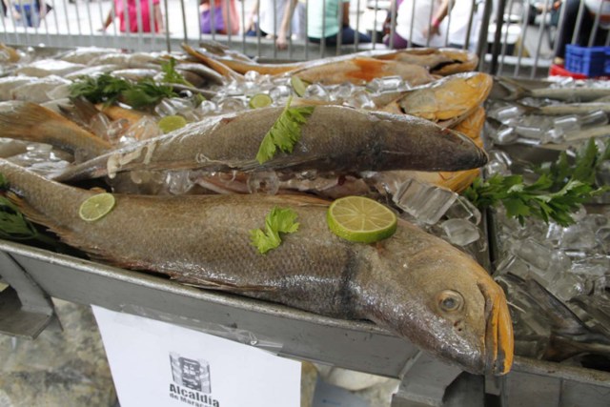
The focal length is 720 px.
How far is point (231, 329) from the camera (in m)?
0.559
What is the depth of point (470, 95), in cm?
74.1
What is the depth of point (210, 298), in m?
0.526
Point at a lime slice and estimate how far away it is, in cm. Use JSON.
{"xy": [360, 219], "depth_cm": 54.7}
